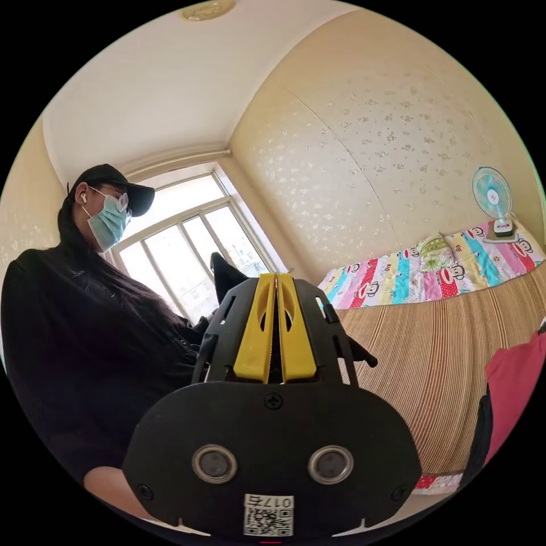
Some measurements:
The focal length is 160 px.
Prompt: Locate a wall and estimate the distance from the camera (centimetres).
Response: (363,171), 117.2 cm

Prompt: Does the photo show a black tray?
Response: no

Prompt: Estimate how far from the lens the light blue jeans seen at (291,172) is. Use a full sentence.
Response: I can't see the light blue jeans here.

